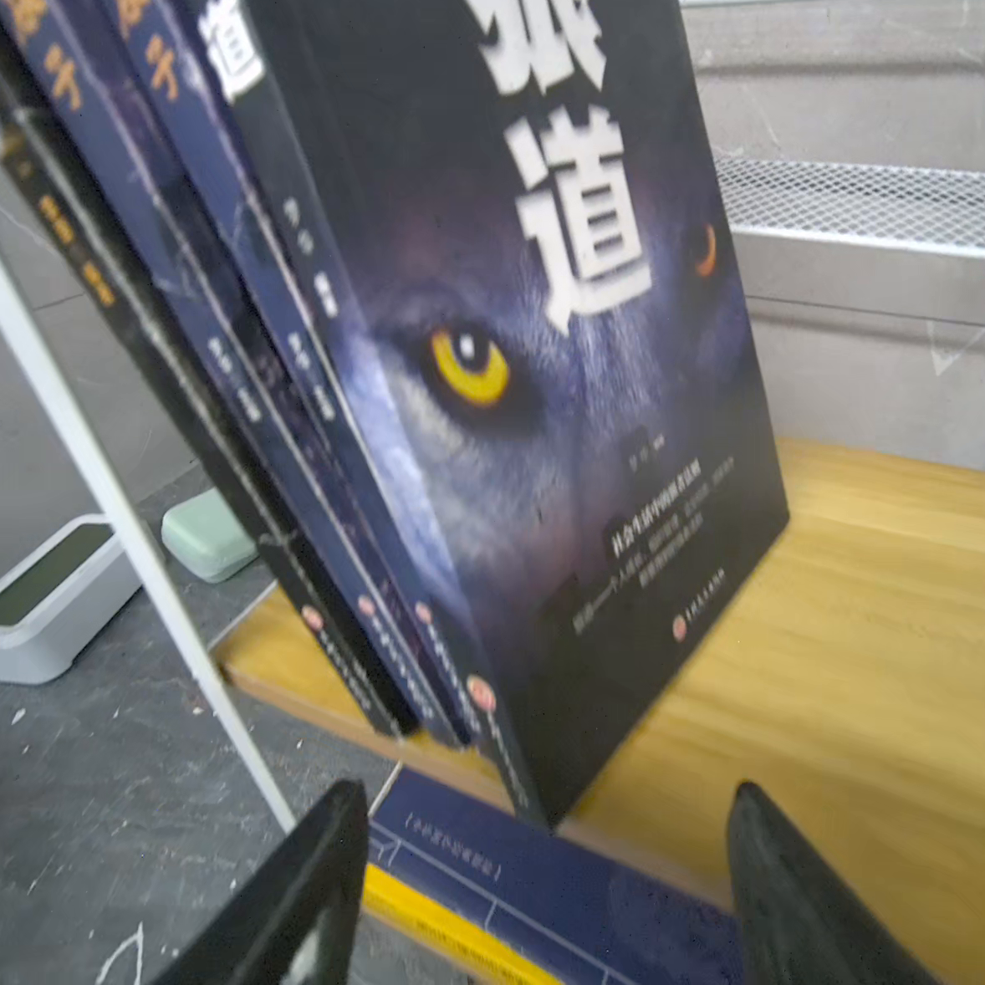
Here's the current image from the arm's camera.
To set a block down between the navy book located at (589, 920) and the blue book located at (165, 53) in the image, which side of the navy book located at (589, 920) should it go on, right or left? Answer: left
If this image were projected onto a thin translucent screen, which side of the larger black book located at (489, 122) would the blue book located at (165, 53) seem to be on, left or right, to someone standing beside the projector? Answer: left
